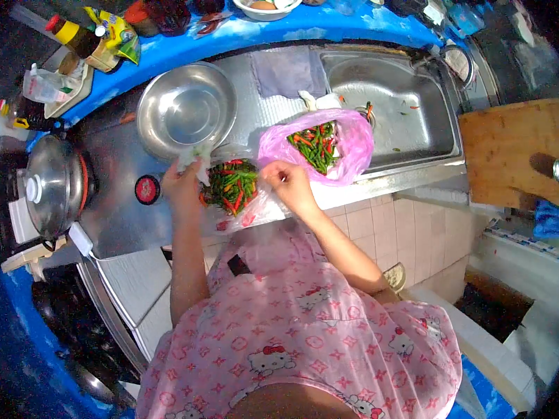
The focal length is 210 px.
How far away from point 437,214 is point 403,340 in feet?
5.89

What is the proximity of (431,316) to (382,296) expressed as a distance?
0.11m

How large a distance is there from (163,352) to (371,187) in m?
0.64

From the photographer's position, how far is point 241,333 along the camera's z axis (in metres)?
0.23

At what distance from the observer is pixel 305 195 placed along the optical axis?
36.7 cm

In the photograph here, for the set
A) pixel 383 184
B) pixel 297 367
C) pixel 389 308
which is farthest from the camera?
pixel 383 184

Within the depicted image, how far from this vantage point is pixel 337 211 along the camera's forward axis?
141.4 centimetres

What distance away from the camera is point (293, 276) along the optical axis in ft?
1.15

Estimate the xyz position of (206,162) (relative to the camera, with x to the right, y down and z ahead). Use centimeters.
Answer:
(-11.7, -7.6, 32.7)

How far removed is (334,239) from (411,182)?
0.45m

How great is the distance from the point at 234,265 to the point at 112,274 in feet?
2.46

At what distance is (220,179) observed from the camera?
526 millimetres

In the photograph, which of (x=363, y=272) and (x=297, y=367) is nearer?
(x=297, y=367)

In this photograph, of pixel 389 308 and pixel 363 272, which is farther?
pixel 363 272

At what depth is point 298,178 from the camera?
0.36 meters

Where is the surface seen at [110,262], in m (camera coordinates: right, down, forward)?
(-0.783, 0.246, 0.744)

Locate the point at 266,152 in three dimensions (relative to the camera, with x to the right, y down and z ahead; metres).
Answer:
(-0.027, -0.121, 0.442)

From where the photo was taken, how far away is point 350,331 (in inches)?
8.62

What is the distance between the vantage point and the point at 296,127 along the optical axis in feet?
1.43

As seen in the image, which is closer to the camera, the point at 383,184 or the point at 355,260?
the point at 355,260

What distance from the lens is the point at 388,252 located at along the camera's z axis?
5.033ft

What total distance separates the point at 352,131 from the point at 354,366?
0.53 meters

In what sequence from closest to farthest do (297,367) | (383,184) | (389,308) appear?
(297,367)
(389,308)
(383,184)
